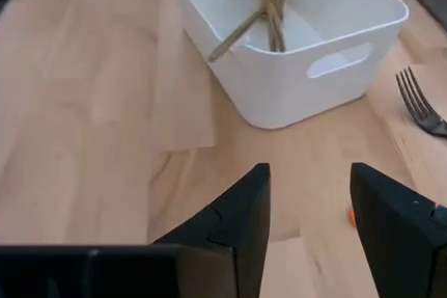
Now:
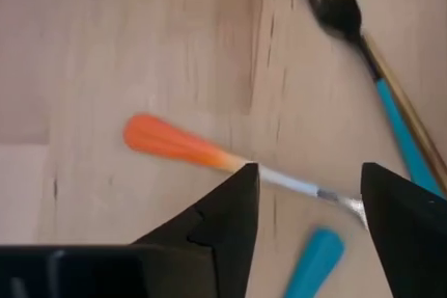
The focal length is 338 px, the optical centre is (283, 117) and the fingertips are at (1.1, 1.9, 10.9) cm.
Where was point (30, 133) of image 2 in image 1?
[287, 231]
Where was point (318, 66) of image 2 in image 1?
[442, 155]
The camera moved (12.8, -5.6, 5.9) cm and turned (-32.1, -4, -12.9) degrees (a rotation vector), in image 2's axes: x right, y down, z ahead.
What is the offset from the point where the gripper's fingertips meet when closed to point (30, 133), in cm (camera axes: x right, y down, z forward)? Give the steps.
Same point in image 1: (287, 231)
Lens distortion: small
Without the rotation = (287, 231) rotated by (32.1, 4, 12.9) degrees = (307, 38)
Shift in x = 307 - 30 = 277 px
Pixels from centre = 307 - 283 = 24 px
Depth = (focal length * move right - pixels from centre * move ahead) / shift = (338 * 12.8 - 24 * 5.9) / 277 = (4326.4 - 141.6) / 277 = 4184.8 / 277 = 15.1 cm
Right of the camera = (x - centre x) * depth / focal length = (30 - 283) * 15.1 / 338 = -11.3 cm
Down from the camera = (y - centre y) * depth / focal length = (133 - 117) * 15.1 / 338 = 0.7 cm
Offset = (right, down, depth) - fingertips = (-11.3, 0.7, 15.1) - (1.1, 1.9, 10.9) = (-12.4, -1.2, 4.2) cm
Would the fingertips close on that exact spot? no
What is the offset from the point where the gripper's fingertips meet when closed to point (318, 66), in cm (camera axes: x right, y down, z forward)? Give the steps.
Same point in image 1: (442, 155)
Lens distortion: small
Without the rotation = (442, 155) rotated by (32.1, 4, 12.9) degrees = (494, -2)
Shift in x = 494 - 318 = 176 px
Pixels from centre = 494 - 283 = 211 px
Depth = (focal length * move right - pixels from centre * move ahead) / shift = (338 * 12.8 - 211 * 5.9) / 176 = (4326.4 - 1244.9) / 176 = 3081.5 / 176 = 17.5 cm
Right of the camera = (x - centre x) * depth / focal length = (318 - 283) * 17.5 / 338 = 1.8 cm
Down from the camera = (y - centre y) * depth / focal length = (66 - 117) * 17.5 / 338 = -2.6 cm
Offset = (right, down, depth) - fingertips = (1.8, -2.6, 17.5) - (1.1, 1.9, 10.9) = (0.7, -4.5, 6.6) cm
Would the fingertips close on that exact spot? no
